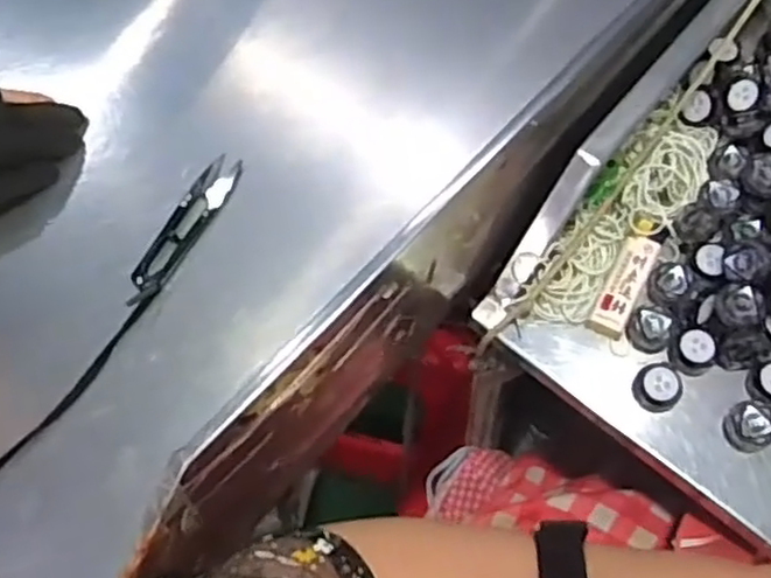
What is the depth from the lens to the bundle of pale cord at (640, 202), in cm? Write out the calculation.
Opposite edges: (709, 127), (533, 319)
Actual span parallel to the image plane ≈ 17.0 cm
Span in pixels = √((709 − 533)² + (319 − 127)²) = 260 px
Focal length ≈ 790 px
Distance from the camera = focal length × actual span / span in pixels = 790 × 17.0 / 260 = 51.7 cm
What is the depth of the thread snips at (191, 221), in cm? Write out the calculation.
Opposite edges: (236, 161), (131, 306)
Actual span parallel to the image plane ≈ 11.3 cm
Span in pixels = √((236 − 131)² + (306 − 161)²) = 179 px
Distance from the camera = focal length × actual span / span in pixels = 790 × 11.3 / 179 = 49.9 cm
